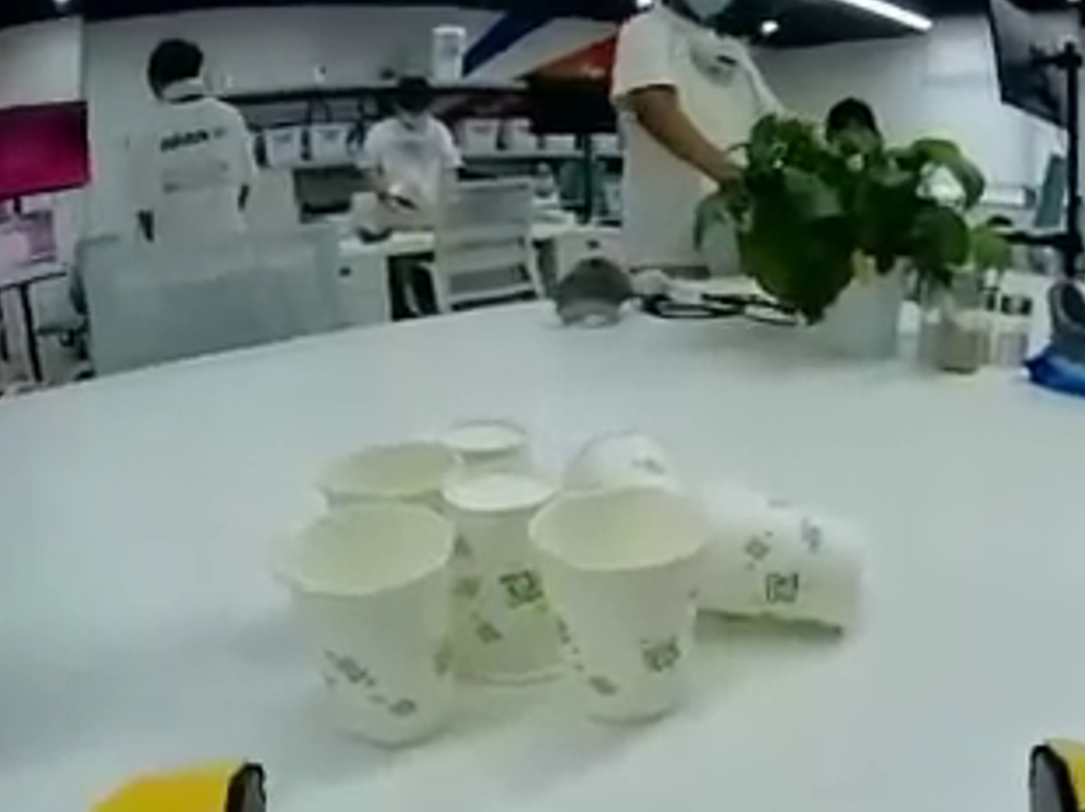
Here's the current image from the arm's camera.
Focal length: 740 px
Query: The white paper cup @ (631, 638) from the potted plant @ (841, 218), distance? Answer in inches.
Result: roughly 25.7 in
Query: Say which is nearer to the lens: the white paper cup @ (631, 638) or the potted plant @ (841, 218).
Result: It's the white paper cup.
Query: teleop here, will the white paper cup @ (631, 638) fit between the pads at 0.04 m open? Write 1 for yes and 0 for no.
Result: 0
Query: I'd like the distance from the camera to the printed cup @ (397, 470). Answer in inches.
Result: I'd say 13.9 in.
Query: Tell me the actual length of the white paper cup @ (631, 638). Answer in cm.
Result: Looks like 9.9 cm.
